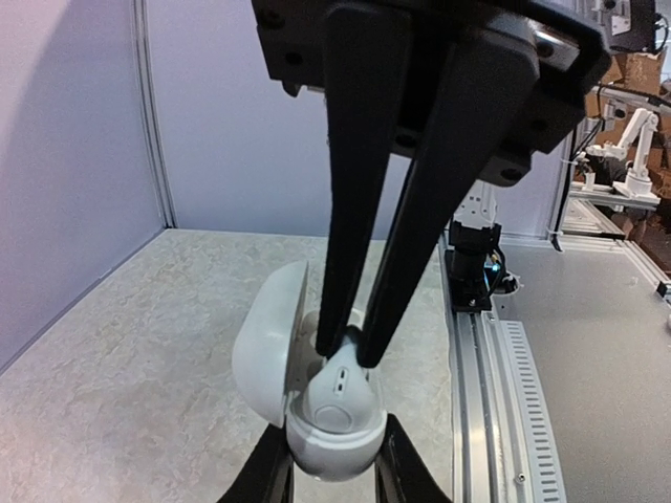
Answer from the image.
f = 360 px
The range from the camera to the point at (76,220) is 63.4 cm.
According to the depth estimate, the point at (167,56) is 75.3 cm from the camera.
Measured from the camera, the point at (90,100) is 62.5 cm away.
